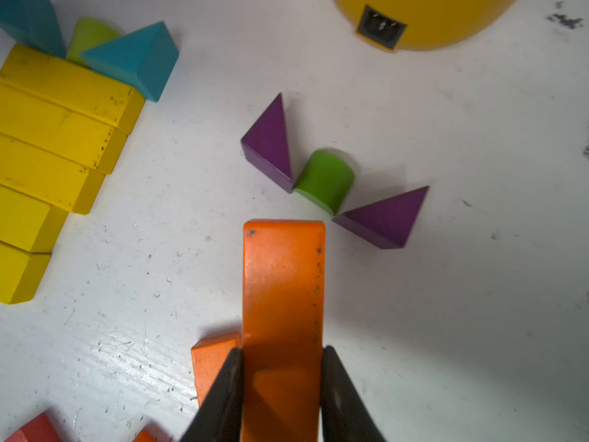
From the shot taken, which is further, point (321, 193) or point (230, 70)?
point (230, 70)

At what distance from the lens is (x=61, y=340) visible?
154mm

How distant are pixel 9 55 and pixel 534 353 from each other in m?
0.411

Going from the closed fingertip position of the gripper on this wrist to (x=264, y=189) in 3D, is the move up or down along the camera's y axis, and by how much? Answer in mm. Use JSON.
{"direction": "up", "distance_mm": 72}

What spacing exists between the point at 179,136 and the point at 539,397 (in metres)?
0.303

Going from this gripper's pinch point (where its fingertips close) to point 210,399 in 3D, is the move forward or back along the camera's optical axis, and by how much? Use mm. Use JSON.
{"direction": "back", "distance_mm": 28}

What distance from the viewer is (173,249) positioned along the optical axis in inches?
6.59

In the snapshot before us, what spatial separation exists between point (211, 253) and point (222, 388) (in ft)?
0.352

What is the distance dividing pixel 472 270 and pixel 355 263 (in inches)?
3.37

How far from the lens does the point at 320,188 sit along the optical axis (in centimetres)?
16.4

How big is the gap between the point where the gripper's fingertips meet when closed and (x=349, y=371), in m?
0.094

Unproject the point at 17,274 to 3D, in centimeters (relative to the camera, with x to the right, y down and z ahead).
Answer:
(-17.1, 3.1, 14.3)

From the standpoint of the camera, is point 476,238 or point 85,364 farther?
point 476,238

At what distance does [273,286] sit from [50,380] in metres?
0.180

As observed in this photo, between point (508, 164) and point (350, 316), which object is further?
point (508, 164)

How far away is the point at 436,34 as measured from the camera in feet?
0.578

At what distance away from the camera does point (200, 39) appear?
0.615 ft

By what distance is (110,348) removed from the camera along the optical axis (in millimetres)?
157

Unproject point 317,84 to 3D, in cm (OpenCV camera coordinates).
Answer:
(1.7, -9.8, 19.2)

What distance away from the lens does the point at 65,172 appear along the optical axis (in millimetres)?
152

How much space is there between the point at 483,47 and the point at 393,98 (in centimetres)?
8.8

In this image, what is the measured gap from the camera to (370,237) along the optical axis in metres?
0.165

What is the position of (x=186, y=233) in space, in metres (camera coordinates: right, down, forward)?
(-0.076, 0.008, 0.169)

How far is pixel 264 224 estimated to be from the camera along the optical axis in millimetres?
86

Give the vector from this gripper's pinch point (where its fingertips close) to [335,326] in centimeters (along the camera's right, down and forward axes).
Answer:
(3.2, 1.6, 7.5)
